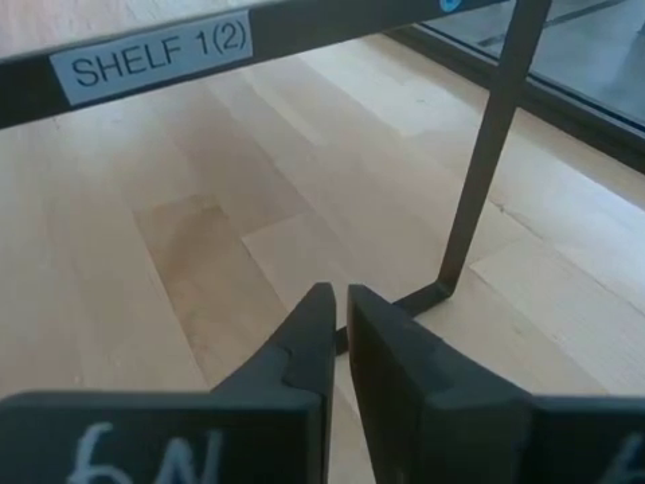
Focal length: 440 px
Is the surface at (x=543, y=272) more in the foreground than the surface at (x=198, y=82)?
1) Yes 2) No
1
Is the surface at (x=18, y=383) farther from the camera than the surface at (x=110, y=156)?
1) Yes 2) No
2
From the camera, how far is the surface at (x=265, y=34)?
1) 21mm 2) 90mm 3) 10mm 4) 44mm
2
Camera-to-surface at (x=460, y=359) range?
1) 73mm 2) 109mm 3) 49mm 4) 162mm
1
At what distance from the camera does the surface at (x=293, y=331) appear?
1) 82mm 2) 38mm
1
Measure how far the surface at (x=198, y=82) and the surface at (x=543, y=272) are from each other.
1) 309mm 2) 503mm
1
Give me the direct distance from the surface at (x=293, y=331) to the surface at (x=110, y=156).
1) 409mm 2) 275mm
2
